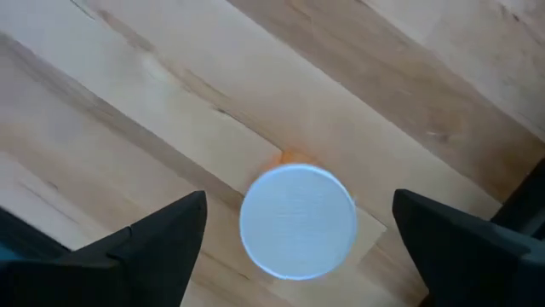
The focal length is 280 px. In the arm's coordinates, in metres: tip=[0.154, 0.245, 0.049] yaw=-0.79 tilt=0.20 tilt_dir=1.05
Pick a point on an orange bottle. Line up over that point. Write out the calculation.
Orange bottle: at (297, 221)
Spot straight below the gripper: (304, 199)
Error right in the picture ≈ -0.003 m
Error up in the picture ≈ -0.009 m
Picture right, in the arm's axes = (cos(yaw), sin(yaw)) = (cos(-0.79), sin(-0.79)) = (0.704, -0.710)
Picture up, in the arm's axes = (-sin(yaw), cos(yaw)) = (0.710, 0.704)
Move = error right · picture right + error up · picture up = -0.003 · (0.704, -0.710) + (-0.009) · (0.710, 0.704) = (-0.009, -0.004) m
New position = tip + move = (0.154, 0.245) + (-0.009, -0.004) = (0.145, 0.241) m
Length of the move = √((-0.009)² + (-0.004)²) = 0.010 m
Lined up already (within 0.02 m)? 0.010 < 0.02, so yes
